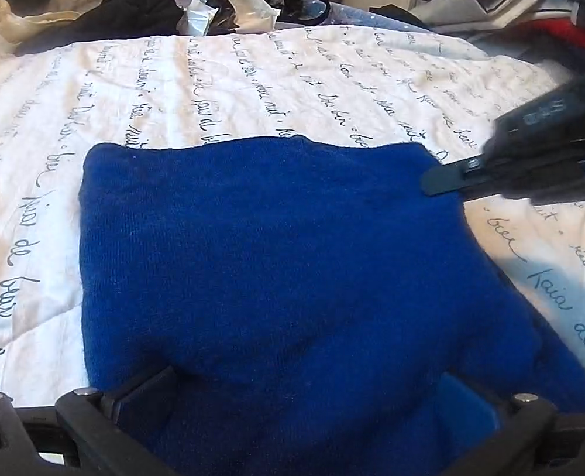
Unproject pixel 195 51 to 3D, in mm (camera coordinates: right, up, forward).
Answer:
(-136, 260, 561)

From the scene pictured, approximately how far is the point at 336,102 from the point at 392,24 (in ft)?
1.905

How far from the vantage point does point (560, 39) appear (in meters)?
1.383

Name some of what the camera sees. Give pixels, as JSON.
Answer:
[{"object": "royal-blue knitted garment", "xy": [282, 252]}]

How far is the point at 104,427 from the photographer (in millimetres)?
78

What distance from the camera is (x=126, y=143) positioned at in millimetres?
336

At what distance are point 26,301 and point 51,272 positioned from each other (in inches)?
0.95

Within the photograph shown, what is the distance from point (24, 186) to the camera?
277mm

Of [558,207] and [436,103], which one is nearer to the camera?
[558,207]

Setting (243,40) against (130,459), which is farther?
(243,40)

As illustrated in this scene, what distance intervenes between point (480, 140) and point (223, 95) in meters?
0.276

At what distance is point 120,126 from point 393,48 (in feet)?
1.811

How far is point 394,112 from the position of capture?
0.457 metres

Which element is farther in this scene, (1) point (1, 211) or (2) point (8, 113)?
(2) point (8, 113)

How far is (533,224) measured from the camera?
0.314 meters

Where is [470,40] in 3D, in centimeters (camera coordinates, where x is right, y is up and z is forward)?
(72.4, 83.7, 158.5)

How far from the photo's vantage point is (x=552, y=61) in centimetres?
144.9

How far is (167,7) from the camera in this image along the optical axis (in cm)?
70.5
